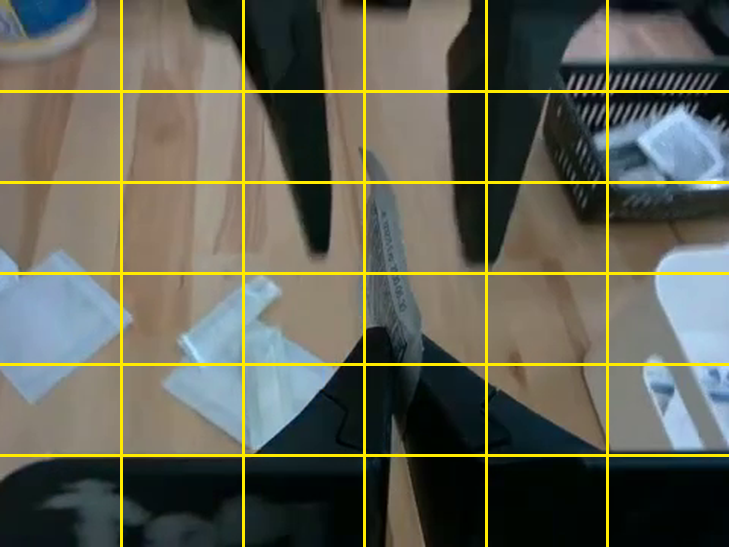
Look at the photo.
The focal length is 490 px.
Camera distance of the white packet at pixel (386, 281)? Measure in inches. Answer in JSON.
{"estimate_in": 4.1}
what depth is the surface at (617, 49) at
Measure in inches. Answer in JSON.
{"estimate_in": 17.1}
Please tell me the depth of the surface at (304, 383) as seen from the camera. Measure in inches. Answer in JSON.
{"estimate_in": 9.8}
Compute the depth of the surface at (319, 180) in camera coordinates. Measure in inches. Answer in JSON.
{"estimate_in": 4.2}
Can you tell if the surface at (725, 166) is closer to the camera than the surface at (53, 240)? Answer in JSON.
{"estimate": false}
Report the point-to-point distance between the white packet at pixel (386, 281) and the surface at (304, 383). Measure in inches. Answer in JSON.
{"estimate_in": 6.2}
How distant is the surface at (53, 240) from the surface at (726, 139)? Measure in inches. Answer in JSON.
{"estimate_in": 17.4}
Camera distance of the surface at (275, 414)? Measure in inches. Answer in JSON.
{"estimate_in": 9.4}
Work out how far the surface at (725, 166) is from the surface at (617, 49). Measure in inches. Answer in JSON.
{"estimate_in": 6.4}
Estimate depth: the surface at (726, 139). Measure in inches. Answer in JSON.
{"estimate_in": 13.7}
